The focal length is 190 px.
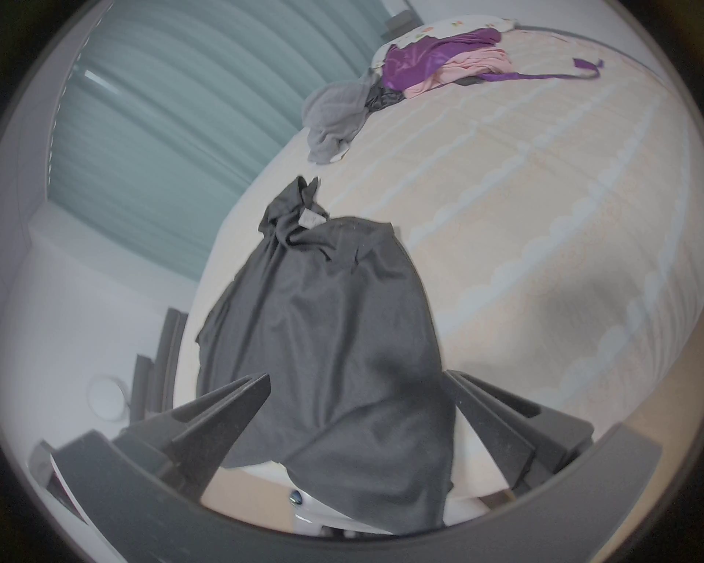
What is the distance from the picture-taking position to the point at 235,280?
0.39m

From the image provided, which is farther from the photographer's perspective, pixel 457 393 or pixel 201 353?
pixel 201 353

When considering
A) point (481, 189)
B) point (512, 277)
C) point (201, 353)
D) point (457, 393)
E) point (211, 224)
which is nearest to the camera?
point (457, 393)

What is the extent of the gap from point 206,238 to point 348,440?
7.470 ft

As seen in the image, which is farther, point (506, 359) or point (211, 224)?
point (211, 224)

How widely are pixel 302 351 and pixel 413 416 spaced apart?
0.13 meters

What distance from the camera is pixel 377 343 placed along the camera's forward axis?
14.6 cm

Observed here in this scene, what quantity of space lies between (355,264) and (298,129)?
1.54 m

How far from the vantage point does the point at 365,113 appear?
0.35 metres

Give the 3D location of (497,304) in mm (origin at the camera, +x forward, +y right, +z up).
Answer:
(103, 93, -15)

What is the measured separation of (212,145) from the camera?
1.05m

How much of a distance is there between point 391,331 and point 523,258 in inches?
4.31

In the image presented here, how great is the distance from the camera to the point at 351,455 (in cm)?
11.0

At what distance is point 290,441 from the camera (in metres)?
0.15

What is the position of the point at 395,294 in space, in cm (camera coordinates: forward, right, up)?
(15.3, 3.6, -1.1)

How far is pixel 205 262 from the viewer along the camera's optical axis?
1933 mm

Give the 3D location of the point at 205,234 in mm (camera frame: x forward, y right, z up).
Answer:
(1649, -1527, 497)

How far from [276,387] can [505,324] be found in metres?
0.23

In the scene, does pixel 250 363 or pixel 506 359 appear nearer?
pixel 506 359

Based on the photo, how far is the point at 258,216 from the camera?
1.764 ft

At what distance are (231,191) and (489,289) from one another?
1.90 m

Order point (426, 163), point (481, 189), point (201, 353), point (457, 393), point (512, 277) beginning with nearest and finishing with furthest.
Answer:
point (457, 393), point (512, 277), point (481, 189), point (426, 163), point (201, 353)

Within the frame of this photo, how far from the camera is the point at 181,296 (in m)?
1.87
